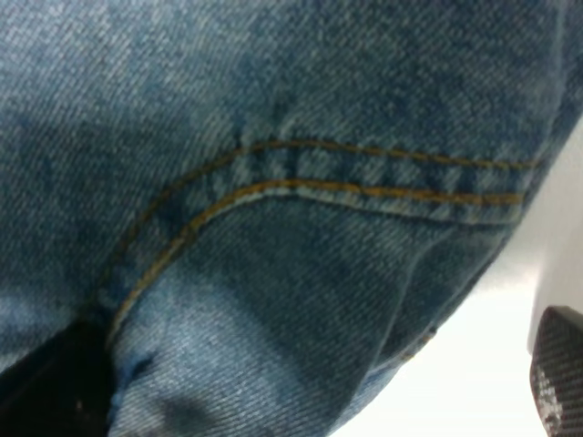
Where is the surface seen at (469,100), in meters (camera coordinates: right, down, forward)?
(0.028, -0.019, 0.089)

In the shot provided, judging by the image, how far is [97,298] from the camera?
0.340 ft

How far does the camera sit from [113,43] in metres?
0.093

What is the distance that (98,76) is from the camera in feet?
0.307

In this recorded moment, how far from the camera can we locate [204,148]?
0.311 feet

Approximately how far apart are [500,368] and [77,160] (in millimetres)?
102

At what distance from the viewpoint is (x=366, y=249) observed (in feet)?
0.299

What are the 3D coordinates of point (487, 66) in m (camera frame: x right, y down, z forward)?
(0.031, -0.024, 0.088)

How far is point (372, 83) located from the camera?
0.088 m

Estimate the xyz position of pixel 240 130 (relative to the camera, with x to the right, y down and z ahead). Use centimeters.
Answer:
(-0.9, -1.5, 9.3)

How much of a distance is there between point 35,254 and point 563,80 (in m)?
0.099

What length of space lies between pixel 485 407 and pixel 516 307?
2.8cm

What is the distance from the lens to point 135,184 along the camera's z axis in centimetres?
9.8

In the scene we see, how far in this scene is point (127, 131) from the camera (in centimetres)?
9.5

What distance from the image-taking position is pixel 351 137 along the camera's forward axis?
89mm

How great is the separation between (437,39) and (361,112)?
0.016m

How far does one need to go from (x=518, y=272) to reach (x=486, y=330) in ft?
0.051
